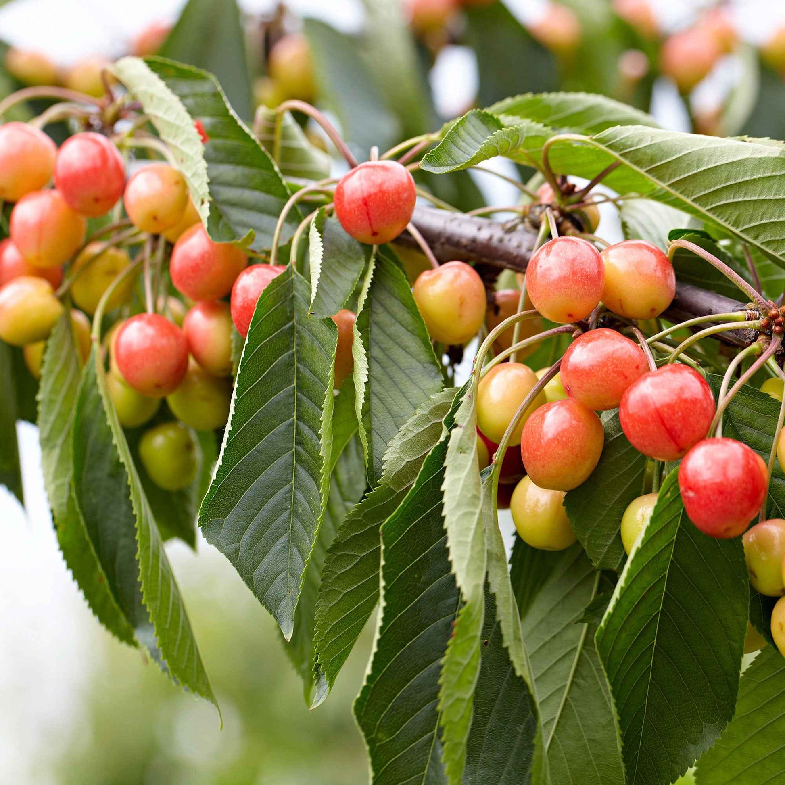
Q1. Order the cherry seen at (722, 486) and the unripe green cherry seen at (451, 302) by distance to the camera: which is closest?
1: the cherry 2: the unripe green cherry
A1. 1

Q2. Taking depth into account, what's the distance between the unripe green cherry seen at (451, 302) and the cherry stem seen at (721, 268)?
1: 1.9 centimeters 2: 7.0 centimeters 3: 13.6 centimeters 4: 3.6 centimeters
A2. 2

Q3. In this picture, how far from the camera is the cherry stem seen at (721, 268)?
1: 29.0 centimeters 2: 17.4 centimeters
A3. 1

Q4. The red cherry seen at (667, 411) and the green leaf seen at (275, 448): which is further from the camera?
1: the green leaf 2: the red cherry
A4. 1

